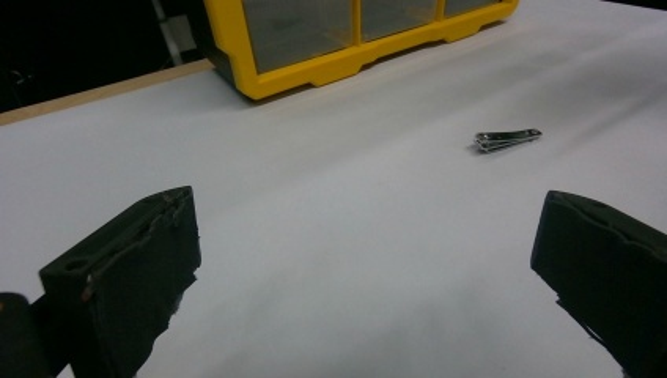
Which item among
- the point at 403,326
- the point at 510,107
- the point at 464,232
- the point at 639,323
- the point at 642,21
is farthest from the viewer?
the point at 642,21

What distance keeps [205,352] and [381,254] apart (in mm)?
100

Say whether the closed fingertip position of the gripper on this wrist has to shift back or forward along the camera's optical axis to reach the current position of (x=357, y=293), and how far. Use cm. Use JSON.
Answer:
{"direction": "forward", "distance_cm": 6.0}

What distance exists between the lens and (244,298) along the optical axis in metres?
0.176

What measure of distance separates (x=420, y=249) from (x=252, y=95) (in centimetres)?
21.5

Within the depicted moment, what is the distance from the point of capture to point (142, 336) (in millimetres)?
68

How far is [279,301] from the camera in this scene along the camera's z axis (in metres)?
0.173

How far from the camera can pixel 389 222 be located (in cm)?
20.9

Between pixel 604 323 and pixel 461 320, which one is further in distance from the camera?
pixel 461 320

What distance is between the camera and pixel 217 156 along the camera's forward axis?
0.271 meters

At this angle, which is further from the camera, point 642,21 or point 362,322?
point 642,21

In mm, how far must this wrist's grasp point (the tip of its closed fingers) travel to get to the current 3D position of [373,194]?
116

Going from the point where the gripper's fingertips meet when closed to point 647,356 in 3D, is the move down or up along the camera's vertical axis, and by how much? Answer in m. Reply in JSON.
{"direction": "down", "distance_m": 0.024}

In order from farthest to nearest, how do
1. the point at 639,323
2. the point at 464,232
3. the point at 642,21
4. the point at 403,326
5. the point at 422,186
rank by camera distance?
the point at 642,21, the point at 422,186, the point at 464,232, the point at 403,326, the point at 639,323

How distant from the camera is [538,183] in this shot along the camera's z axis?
0.227 metres

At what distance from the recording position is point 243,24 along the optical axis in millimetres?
282

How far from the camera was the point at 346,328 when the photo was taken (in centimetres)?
16.1

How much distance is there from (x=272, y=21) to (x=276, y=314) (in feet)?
0.833

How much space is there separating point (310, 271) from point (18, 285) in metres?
0.164

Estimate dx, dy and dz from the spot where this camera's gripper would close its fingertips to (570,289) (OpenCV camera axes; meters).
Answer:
(0.046, 0.016, -0.033)

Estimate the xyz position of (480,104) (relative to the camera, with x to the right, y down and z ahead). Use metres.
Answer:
(0.132, -0.076, 0.306)

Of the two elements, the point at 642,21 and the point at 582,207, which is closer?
the point at 582,207

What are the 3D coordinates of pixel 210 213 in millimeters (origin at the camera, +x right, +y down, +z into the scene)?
(-81, 16, 223)

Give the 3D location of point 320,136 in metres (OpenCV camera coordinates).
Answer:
(-0.011, -0.044, 0.285)

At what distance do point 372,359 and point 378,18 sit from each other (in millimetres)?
337

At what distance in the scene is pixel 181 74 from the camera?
41.0 centimetres

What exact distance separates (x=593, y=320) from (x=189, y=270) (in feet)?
0.312
